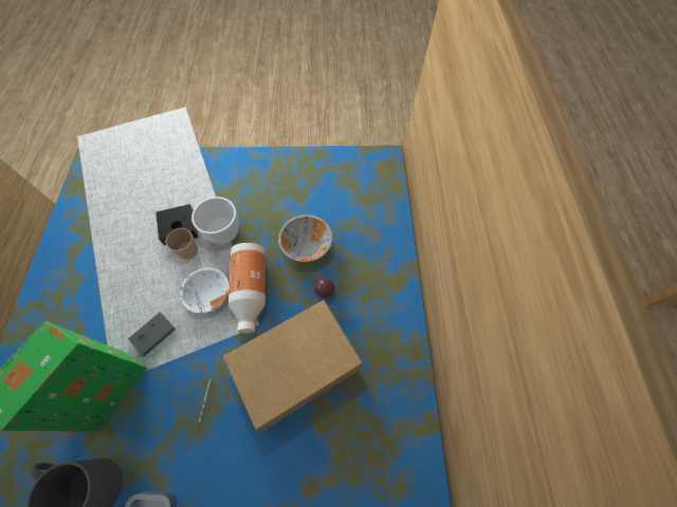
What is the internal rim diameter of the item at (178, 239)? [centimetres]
around 4.8 centimetres

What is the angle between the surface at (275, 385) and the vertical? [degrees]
around 90 deg

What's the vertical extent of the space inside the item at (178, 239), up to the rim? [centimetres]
around 4.4 centimetres

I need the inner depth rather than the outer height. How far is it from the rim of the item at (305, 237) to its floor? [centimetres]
around 3.1 centimetres

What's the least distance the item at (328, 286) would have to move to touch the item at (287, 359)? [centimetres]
around 2.2 centimetres

